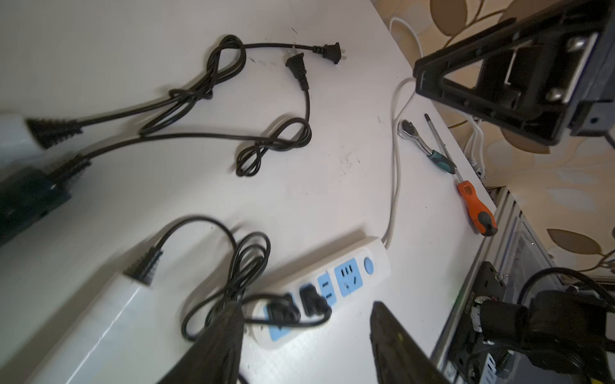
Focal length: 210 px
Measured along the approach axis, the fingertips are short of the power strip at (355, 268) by 13.5 centimeters.
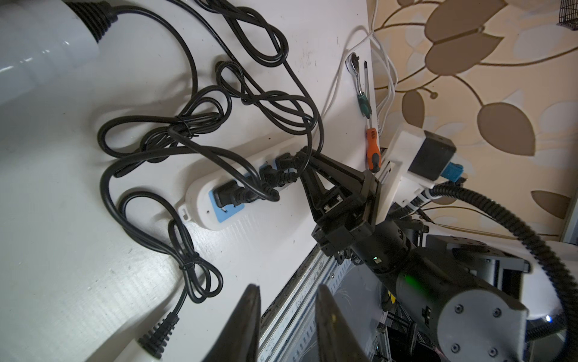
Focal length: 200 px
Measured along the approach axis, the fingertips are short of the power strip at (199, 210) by 9.7 centimeters.
